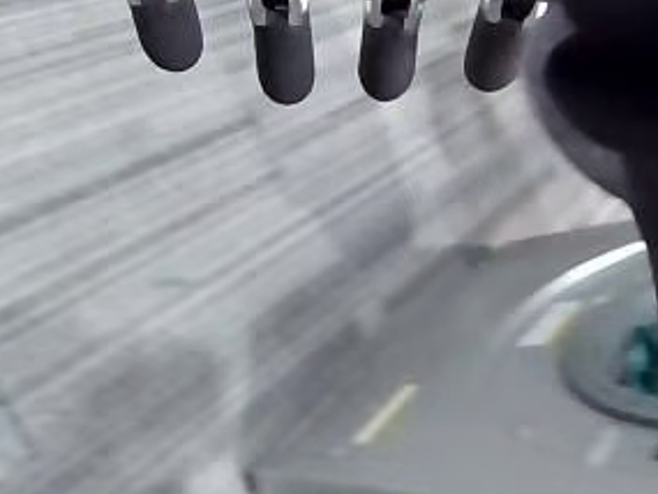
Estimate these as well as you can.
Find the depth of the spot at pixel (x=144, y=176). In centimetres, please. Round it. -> 71
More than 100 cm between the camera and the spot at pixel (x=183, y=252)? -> no
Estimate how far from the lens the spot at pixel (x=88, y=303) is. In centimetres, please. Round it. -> 67
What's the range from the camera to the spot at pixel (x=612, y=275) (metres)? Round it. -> 0.81
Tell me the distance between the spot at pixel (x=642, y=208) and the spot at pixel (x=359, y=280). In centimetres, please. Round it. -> 73
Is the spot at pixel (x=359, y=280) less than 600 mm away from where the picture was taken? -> no
